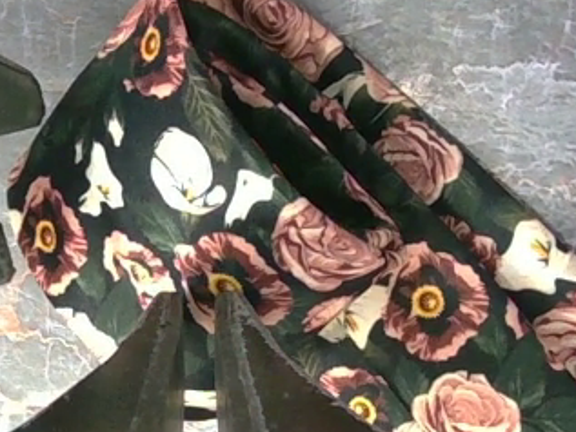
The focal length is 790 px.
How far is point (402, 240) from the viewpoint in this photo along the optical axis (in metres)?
0.17

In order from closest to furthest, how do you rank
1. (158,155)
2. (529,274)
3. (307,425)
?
1. (307,425)
2. (158,155)
3. (529,274)

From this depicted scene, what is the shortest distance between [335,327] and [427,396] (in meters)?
0.03

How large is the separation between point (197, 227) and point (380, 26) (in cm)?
6.6

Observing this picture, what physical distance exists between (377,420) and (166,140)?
8.0cm

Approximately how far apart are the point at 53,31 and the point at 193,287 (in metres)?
0.11

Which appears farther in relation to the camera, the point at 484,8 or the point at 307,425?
the point at 484,8

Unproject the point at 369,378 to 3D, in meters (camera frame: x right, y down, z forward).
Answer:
(0.018, 0.036, 0.176)

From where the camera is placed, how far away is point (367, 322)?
0.17 m

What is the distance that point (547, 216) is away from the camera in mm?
164

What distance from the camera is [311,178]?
0.14 metres

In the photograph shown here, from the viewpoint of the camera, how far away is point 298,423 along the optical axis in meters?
0.09

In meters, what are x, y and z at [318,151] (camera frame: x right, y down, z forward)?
(0.005, -0.012, 0.146)

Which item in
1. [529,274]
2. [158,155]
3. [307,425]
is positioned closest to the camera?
[307,425]

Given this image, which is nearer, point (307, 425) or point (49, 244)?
point (307, 425)

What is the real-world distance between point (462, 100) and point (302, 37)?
0.04 metres

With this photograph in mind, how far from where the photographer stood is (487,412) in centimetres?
16.0

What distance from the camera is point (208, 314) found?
0.488 ft

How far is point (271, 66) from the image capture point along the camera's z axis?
0.17 metres

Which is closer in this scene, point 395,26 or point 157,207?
point 157,207

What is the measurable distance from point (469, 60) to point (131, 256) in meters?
0.08

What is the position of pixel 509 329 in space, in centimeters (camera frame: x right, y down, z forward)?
(4.3, 2.2, 15.9)

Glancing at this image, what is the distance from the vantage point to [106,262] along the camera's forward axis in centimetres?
15.2
